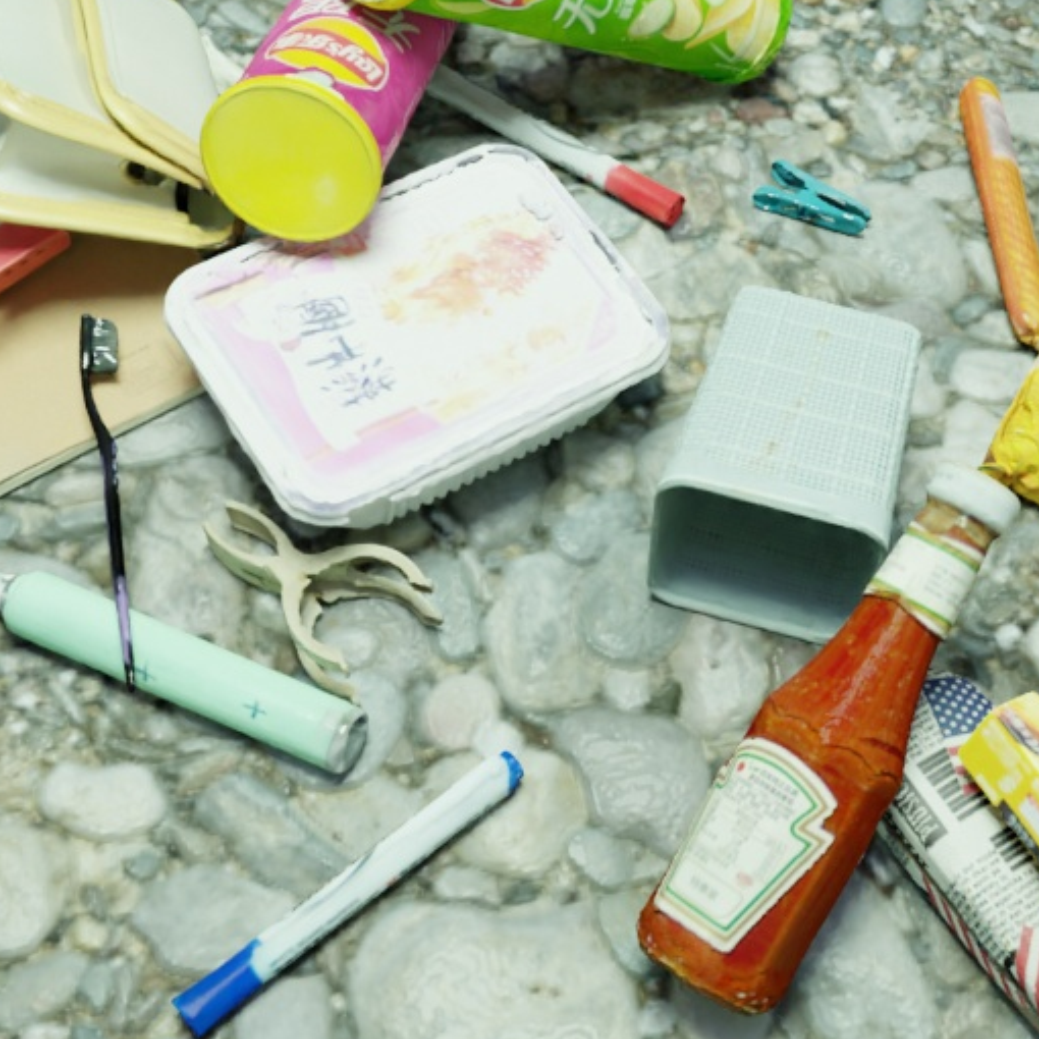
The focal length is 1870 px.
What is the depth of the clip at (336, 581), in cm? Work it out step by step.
Edge pixels: (205, 524), (355, 691)
Physical size parallel to the image plane ~ 8.6 cm
Apparent size = sqrt((355 - 205)**2 + (691 - 524)**2) = 224 px
Depth = focal length * physical size / apparent size = 1870 * 8.6 / 224 = 71.8 cm
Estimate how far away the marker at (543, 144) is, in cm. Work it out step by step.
Edge pixels: (433, 77), (682, 216)
Physical size parallel to the image plane ~ 13.3 cm
Apparent size = sqrt((682 - 433)**2 + (216 - 77)**2) = 285 px
Depth = focal length * physical size / apparent size = 1870 * 13.3 / 285 = 87.3 cm
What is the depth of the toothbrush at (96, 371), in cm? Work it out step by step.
Edge pixels: (104, 318), (125, 685)
Physical size parallel to the image plane ~ 14.4 cm
Apparent size = sqrt((125 - 104)**2 + (685 - 318)**2) = 368 px
Depth = focal length * physical size / apparent size = 1870 * 14.4 / 368 = 73.2 cm
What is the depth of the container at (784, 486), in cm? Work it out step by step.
Edge pixels: (827, 303), (745, 625)
Physical size parallel to the image plane ~ 13.4 cm
Apparent size = sqrt((827 - 745)**2 + (625 - 303)**2) = 332 px
Depth = focal length * physical size / apparent size = 1870 * 13.4 / 332 = 75.5 cm
